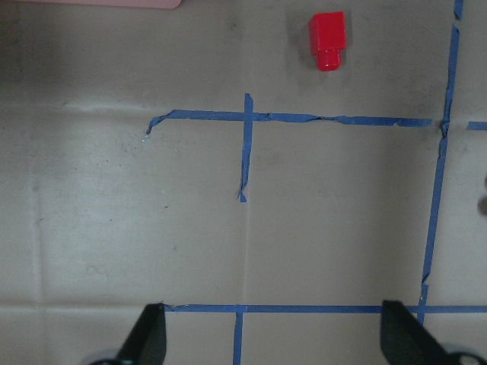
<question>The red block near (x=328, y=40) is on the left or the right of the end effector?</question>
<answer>Right</answer>
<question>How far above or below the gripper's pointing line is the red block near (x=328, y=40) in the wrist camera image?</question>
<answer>0.183 m up</answer>
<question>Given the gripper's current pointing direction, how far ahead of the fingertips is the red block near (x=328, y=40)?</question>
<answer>0.235 m</answer>
